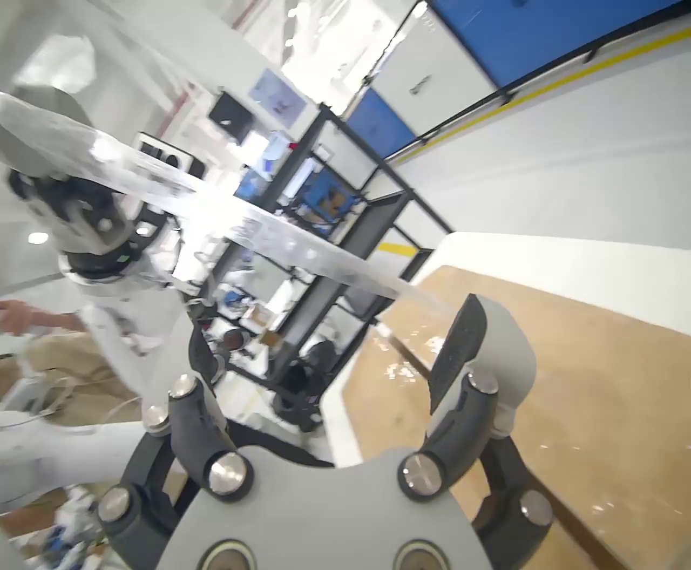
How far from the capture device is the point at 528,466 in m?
0.13

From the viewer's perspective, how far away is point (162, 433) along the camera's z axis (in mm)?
75

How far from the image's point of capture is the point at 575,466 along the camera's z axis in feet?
0.40

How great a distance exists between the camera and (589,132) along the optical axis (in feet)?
4.17

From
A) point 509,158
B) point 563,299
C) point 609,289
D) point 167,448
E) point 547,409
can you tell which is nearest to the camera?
point 167,448

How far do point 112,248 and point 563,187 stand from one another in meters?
1.69

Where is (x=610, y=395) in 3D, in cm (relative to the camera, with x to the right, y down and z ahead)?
(15.5, 6.3, 13.4)

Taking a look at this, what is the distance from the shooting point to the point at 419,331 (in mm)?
281

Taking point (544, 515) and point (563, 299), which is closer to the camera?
point (544, 515)

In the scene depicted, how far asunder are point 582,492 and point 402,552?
0.13 metres

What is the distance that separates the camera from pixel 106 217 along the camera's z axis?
195 mm

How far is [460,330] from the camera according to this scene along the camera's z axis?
0.09m

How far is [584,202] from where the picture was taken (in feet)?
3.46

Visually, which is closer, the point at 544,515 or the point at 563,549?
the point at 544,515

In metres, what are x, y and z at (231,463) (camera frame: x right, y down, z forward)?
(-0.023, 0.039, 0.056)

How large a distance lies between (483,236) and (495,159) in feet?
5.88

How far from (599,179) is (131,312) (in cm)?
166.7
